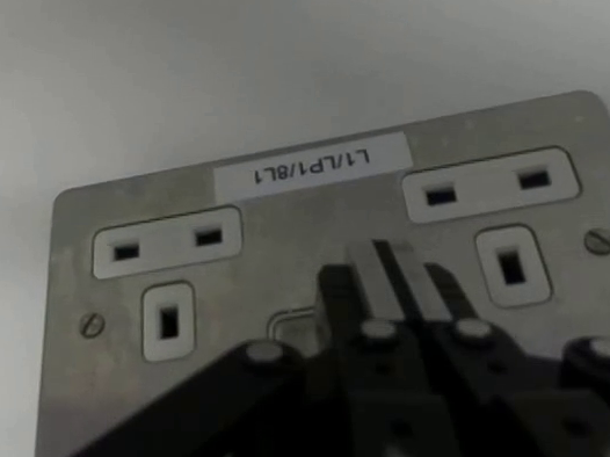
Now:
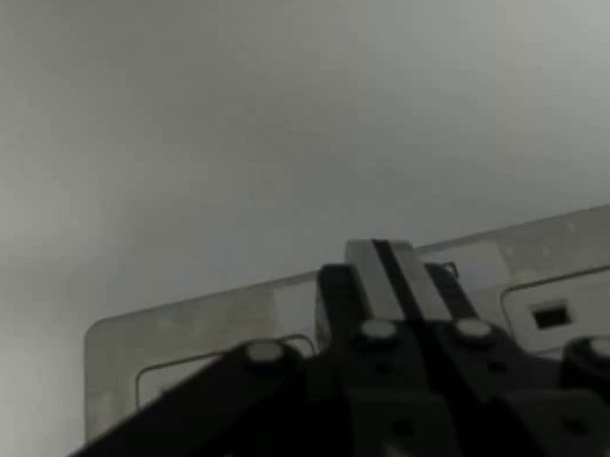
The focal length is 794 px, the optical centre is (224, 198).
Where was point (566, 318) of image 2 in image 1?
[452, 197]
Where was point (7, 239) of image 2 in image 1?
out of view
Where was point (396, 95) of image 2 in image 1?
[339, 8]
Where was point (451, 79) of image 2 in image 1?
out of view
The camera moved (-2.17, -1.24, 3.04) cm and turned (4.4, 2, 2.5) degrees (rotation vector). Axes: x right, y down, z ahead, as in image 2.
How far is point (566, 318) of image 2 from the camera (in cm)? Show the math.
In image 1: (452, 197)
Lens distortion: small
Without the rotation = (452, 197) rotated by (-4.4, -2, -2.5) degrees = (424, 249)
Disparity in x = 424 - 566 = -142 px
Pixels from centre = 424 - 224 = 200 px
Depth = (focal length · move right - pixels from centre · move ahead) / disparity = (794 · (-2.17) - 200 · 3.04) / (-142) = (-1722.98 - 608) / (-142) = -2330.98 / (-142) = 16.4 cm
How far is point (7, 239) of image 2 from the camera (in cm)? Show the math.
In image 1: out of view, so can't triangulate
Estimated depth ≈ 21.3 cm
